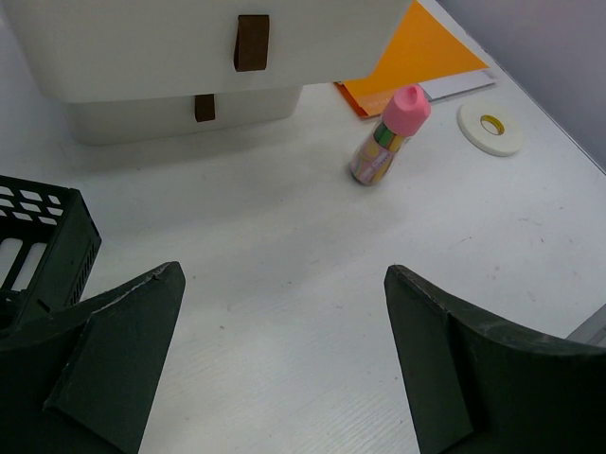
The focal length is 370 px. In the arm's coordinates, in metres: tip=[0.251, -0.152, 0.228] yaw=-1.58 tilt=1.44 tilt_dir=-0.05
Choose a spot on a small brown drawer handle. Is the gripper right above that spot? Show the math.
Small brown drawer handle: at (253, 27)
Spot straight below the gripper: (227, 373)
Offset right in the image ≈ -0.023 m (as if seen from straight overhead; perspective puts the point's pixel right of the landing spot)
Offset up in the image ≈ 0.167 m
Image right, in the arm's axes = (cos(yaw), sin(yaw)) = (cos(-1.58), sin(-1.58)) = (-0.009, -1.000)
Image up, in the arm's axes = (-sin(yaw), cos(yaw)) = (1.000, -0.009)
Move = offset right * image right + offset up * image up = -0.023 * (-0.009, -1.000) + 0.167 * (1.000, -0.009) = (0.167, 0.021) m
Goal = tip + move = (0.251, -0.152) + (0.167, 0.021) = (0.418, -0.131) m
Length of the move = sqrt(0.167^2 + 0.021^2) = 0.168 m
Lined up (within 0.02 m)? 0.168 >= 0.02, so no
